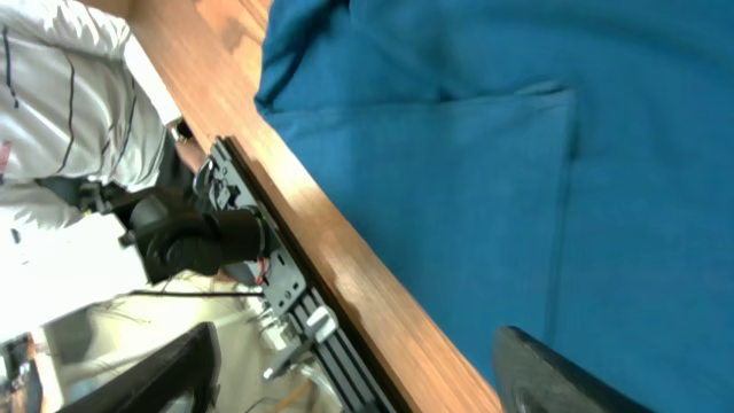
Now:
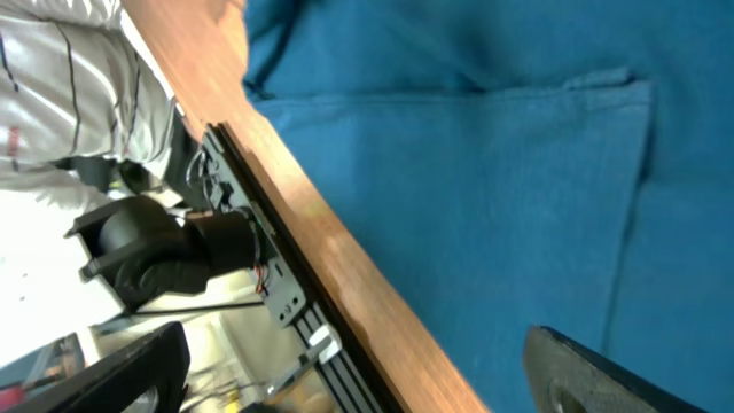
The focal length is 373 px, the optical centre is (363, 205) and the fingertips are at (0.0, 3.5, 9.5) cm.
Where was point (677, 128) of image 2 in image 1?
[591, 123]
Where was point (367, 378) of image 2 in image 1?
[361, 352]
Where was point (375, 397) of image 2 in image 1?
[369, 370]
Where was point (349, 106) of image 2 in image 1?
[347, 116]
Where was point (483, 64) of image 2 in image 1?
[453, 80]
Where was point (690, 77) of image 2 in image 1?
[596, 87]
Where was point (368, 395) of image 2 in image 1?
[363, 369]
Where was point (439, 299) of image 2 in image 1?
[424, 271]
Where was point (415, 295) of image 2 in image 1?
[403, 270]
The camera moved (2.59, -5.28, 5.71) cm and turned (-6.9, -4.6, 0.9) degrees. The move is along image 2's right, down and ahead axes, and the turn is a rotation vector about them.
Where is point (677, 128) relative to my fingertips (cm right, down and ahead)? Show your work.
Match in image 1: (591, 123)
Lens distortion: small
Without the rotation = (591, 123) rotated by (6.9, 4.6, -0.9) degrees = (642, 64)
Shift in y = 64 - 128 = -64 px
Pixels from centre = 64 - 205 = -141 px
Depth = (focal length * move down - pixels from centre * move ahead) / shift = (373 * (-5.28) - (-141) * 5.71) / (-64) = (-1969.44 - (-805.11)) / (-64) = -1164.33 / (-64) = 18.2 cm
Right of the camera ≈ 15.6 cm
Down from the camera ≈ -3.8 cm
From the fingertips = (right, down, depth) - fingertips = (15.6, -3.8, 18.2) - (0.0, 3.5, 9.5) = (15.6, -7.3, 8.7) cm
Is that point where the fingertips would close? no
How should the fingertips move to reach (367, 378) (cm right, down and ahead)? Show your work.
Match in image 1: (361, 352)
Lens distortion: small
Without the rotation = (361, 352) rotated by (6.9, 4.6, -0.9) degrees = (392, 302)
Shift in y = 302 - 378 = -76 px
Pixels from centre = 302 - 205 = 97 px
Depth = (focal length * move down - pixels from centre * move ahead) / shift = (373 * (-5.28) - 97 * 5.71) / (-76) = (-1969.44 - 553.87) / (-76) = -2523.31 / (-76) = 33.2 cm
Right of the camera = (x - centre x) * depth / focal length = (367 - 363) * 33.2 / 373 = 0.4 cm
Down from the camera = (y - centre y) * depth / focal length = (378 - 205) * 33.2 / 373 = 15.4 cm
From the fingertips = (right, down, depth) - fingertips = (0.4, 15.4, 33.2) - (0.0, 3.5, 9.5) = (0.4, 11.9, 23.7) cm
Is that point where the fingertips would close? no
